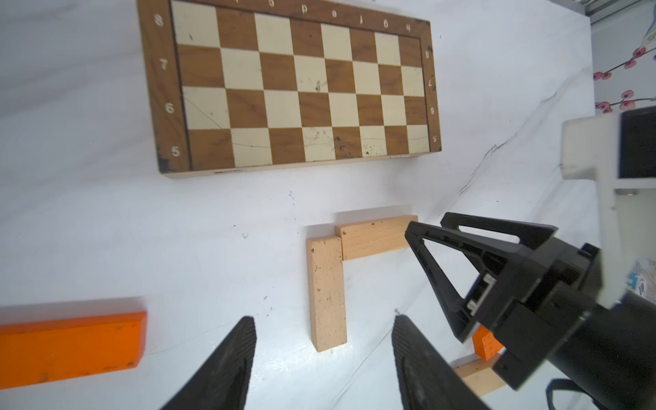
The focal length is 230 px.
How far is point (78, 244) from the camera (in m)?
0.149
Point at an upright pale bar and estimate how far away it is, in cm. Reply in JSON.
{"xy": [328, 294], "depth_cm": 19.7}
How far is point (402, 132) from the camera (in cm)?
21.3
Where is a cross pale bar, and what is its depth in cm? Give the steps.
Position in the image: (372, 239)
Edges: (375, 219), (380, 253)
Apparent size = sqrt((380 - 375)**2 + (253 - 219)**2) = 34 px
Actual size ~ 3.1 cm
Depth = focal length * actual size / apparent size = 230 * 3.1 / 34 = 21.0 cm
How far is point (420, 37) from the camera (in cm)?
22.2
